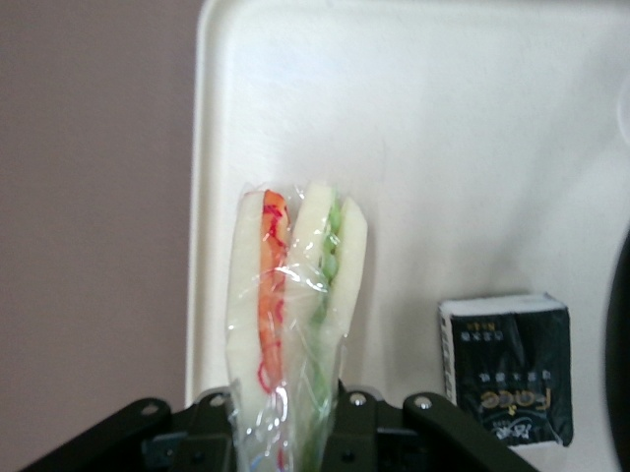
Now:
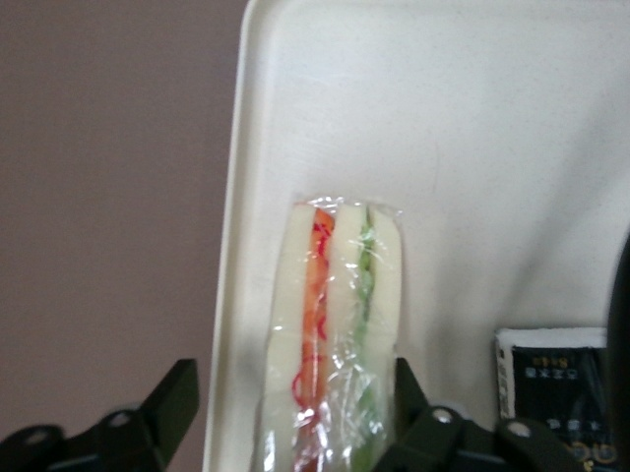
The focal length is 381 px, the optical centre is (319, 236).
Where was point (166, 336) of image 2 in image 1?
[144, 324]
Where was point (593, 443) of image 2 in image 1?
[515, 391]
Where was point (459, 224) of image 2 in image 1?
[405, 210]
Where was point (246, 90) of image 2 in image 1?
[206, 92]
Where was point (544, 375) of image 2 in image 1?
[476, 337]
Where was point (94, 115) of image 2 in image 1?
[58, 116]
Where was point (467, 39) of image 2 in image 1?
[406, 43]
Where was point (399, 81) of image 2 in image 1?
[347, 81]
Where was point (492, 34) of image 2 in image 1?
[429, 39]
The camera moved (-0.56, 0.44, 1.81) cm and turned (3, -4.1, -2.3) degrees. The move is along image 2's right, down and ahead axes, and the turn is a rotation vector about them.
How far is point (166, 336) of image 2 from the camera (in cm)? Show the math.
Same point in image 1: (144, 324)
Lens distortion: small
Without the rotation = (144, 324) rotated by (-3, 4.1, 2.3) degrees = (170, 336)
Parallax in x = 170 - 166 = 4 px, too small to triangulate
Depth by eye ≈ 20.2 cm
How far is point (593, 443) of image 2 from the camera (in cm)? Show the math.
Same point in image 1: (515, 391)
Lens distortion: small
Without the rotation = (515, 391) rotated by (-3, 4.1, 2.3) degrees = (549, 431)
Parallax in x = 549 - 593 = -44 px
Pixels from centre = 549 - 319 = 230 px
Depth = (focal length · move right - pixels from centre · move ahead) / parallax = (381 · (-0.56) - 230 · 1.81) / (-44) = (-213.36 - 416.3) / (-44) = -629.66 / (-44) = 14.3 cm
